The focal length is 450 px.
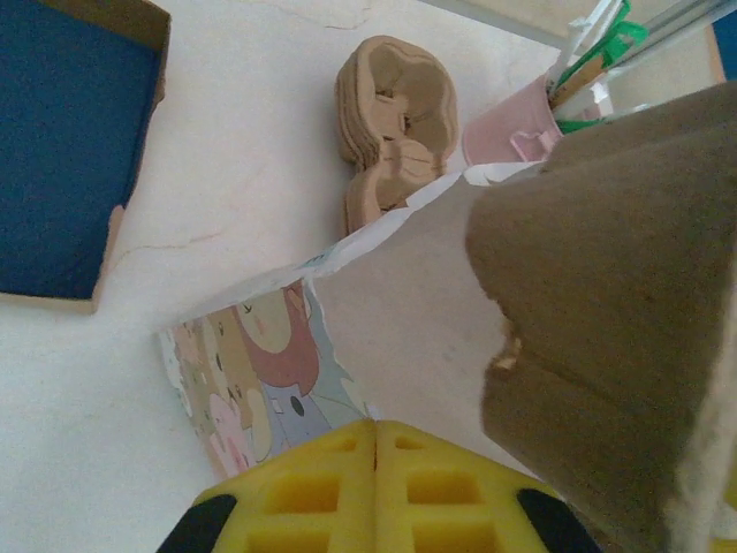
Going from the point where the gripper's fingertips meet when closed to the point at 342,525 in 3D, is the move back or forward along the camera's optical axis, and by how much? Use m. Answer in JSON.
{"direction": "back", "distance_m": 0.037}

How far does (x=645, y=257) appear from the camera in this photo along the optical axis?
0.184ft

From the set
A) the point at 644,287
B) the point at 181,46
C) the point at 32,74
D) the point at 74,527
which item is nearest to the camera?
the point at 644,287

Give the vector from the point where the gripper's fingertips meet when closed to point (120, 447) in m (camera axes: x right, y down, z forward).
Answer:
(-0.167, 0.079, 0.204)

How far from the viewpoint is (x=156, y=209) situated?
0.336 meters

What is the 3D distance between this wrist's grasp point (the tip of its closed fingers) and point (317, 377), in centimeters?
2.9

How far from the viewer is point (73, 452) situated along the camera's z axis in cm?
28.4

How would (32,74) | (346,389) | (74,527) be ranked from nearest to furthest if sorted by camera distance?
(346,389) < (74,527) < (32,74)

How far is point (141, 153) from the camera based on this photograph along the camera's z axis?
0.317 m

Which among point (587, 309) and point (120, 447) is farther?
point (120, 447)

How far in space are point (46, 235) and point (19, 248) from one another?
0.66 inches

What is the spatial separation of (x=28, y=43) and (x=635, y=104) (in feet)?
2.694

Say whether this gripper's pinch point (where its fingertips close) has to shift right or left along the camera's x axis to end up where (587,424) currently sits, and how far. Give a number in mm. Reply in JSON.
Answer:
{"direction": "right", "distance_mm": 32}

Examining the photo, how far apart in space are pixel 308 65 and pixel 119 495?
38.5cm

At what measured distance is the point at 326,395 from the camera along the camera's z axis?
0.381 ft

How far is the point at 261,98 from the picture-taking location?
398 mm

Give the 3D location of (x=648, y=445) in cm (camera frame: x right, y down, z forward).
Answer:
(3.6, 2.2, 5.8)

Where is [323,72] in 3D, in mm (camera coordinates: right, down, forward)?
(-45, -198, 438)

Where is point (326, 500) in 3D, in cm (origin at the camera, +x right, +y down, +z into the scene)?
(-0.7, 3.6, 7.2)

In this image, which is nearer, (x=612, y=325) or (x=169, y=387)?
(x=612, y=325)

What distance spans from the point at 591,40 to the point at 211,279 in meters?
0.358

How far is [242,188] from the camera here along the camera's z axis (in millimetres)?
374

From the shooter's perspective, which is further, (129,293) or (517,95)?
(517,95)

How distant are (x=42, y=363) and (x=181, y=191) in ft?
0.492

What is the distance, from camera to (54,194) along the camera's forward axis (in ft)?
0.975

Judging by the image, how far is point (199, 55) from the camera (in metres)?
0.375

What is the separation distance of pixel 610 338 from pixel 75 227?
0.333m
